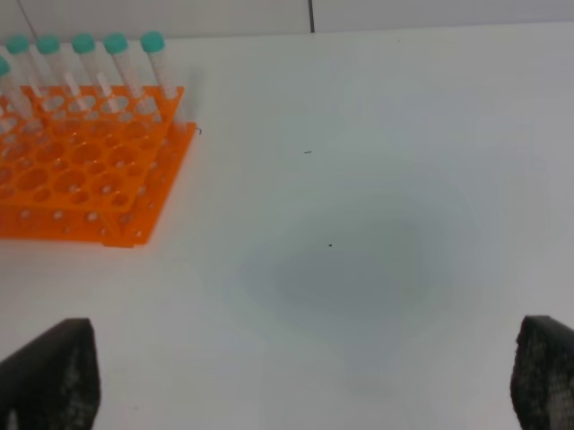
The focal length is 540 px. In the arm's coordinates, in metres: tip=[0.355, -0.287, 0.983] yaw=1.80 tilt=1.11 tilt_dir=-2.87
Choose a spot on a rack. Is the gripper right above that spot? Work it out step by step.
Rack: at (82, 179)
Going straight down, the gripper lands: below the picture
Error right in the picture ~ -0.202 m
Error up in the picture ~ 0.289 m
Picture right, in the arm's axes = (cos(yaw), sin(yaw)) = (cos(1.80), sin(1.80)) = (-0.227, 0.974)
Picture up, in the arm's axes = (-sin(yaw), cos(yaw)) = (-0.974, -0.227)
Move = error right * picture right + error up * picture up = -0.202 * (-0.227, 0.974) + 0.289 * (-0.974, -0.227) = (-0.236, -0.262) m
Target = tip + move = (0.355, -0.287) + (-0.236, -0.262) = (0.119, -0.549) m
Distance to move = sqrt((-0.236)**2 + (-0.262)**2) = 0.353 m
Lined up (within 0.02 m)? 0.353 >= 0.02, so no
